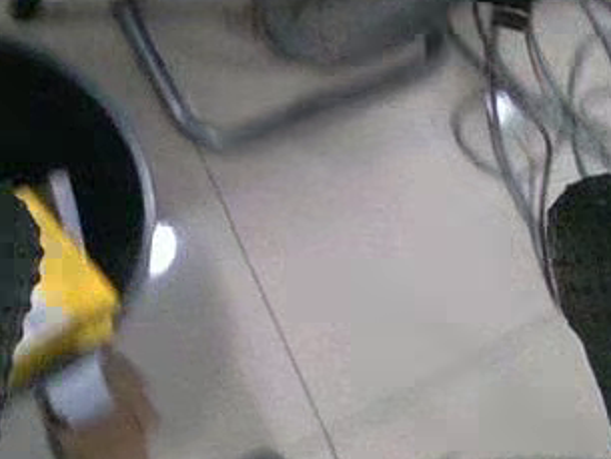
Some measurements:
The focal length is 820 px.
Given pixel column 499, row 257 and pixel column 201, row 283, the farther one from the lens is pixel column 499, row 257.
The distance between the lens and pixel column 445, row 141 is 98.8 centimeters.
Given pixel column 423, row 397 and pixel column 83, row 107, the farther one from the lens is pixel column 423, row 397.
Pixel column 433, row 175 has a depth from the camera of 96.5 centimeters.
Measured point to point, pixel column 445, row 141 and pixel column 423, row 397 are 30.4 centimeters apart.
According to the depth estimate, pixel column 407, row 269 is 91.3 centimeters from the camera.
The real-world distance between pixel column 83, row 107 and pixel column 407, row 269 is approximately 45.6 centimeters.
